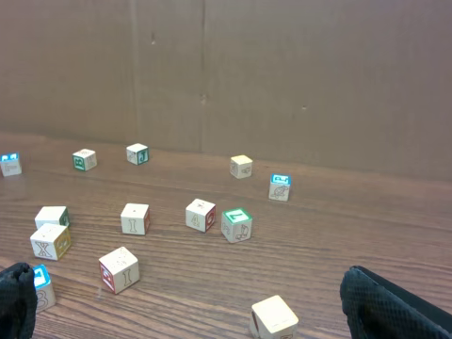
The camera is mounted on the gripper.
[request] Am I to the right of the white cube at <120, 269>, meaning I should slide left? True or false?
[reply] true
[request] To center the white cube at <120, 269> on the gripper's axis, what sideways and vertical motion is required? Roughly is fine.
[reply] 8 cm left, 15 cm down
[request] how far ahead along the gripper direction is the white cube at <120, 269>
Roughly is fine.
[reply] approx. 16 cm
